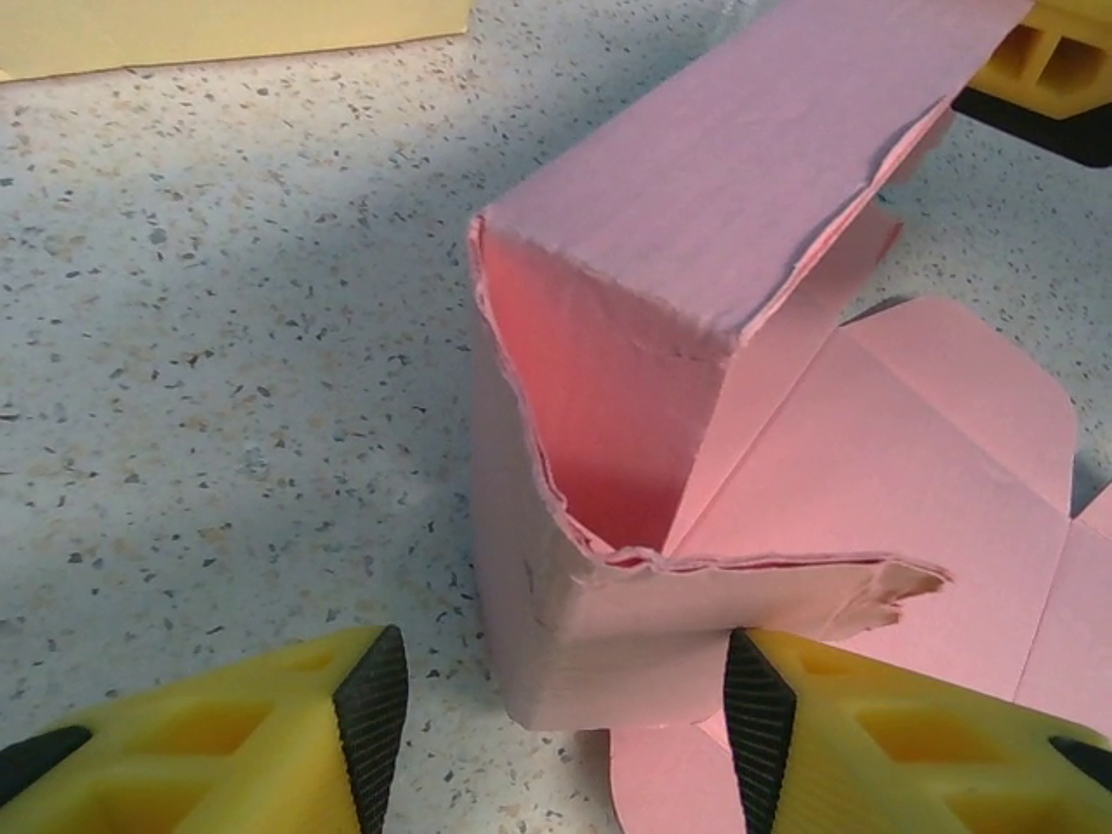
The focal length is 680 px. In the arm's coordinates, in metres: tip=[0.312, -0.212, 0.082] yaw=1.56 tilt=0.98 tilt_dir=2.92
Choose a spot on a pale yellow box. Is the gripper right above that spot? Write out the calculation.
Pale yellow box: at (47, 35)
Where the gripper would land: (565, 664)
Error right in the picture ≈ -0.130 m
Error up in the picture ≈ 0.161 m
Picture right, in the arm's axes = (cos(yaw), sin(yaw)) = (cos(1.56), sin(1.56)) = (0.011, 1.000)
Picture up, in the arm's axes = (-sin(yaw), cos(yaw)) = (-1.000, 0.011)
Move = error right × picture right + error up × picture up = -0.130 × (0.011, 1.000) + 0.161 × (-1.000, 0.011) = (-0.162, -0.128) m
Target = tip + move = (0.312, -0.212) + (-0.162, -0.128) = (0.150, -0.340) m
Length of the move = √((-0.162)² + (-0.128)²) = 0.206 m
Lined up (within 0.02 m)? 0.206 ≥ 0.02, so no
